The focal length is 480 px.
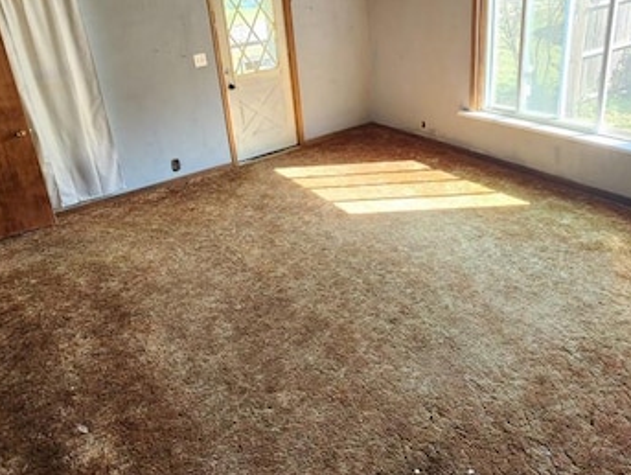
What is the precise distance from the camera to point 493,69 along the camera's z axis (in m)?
4.13

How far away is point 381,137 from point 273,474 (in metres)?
3.88

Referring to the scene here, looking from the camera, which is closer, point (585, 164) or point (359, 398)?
point (359, 398)

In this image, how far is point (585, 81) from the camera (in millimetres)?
3534

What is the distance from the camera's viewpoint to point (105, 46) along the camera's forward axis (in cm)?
370

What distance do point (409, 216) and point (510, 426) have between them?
1.76 metres

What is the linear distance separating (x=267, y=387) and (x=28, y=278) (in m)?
1.93

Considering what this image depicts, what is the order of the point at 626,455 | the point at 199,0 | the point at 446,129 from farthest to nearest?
the point at 446,129 → the point at 199,0 → the point at 626,455

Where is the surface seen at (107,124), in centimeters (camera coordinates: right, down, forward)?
(-181, -99, 391)

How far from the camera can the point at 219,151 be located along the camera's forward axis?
4.67 meters

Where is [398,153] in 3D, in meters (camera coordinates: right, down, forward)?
(0.79, -0.85, 4.72)

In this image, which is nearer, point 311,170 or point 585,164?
point 585,164

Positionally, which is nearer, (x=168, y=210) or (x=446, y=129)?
(x=168, y=210)

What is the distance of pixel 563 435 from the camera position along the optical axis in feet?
6.72

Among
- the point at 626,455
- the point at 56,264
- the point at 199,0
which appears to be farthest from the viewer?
the point at 199,0

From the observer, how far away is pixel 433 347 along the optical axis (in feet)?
8.10

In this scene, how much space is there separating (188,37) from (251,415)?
3.27 m

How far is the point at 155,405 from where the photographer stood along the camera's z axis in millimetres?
2222

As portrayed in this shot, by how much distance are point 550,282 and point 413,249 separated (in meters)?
0.78

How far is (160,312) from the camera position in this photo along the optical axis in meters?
2.80

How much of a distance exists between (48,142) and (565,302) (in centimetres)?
378

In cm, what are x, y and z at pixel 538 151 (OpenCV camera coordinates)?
(177, -72, 397)

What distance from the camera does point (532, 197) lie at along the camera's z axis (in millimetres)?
3746
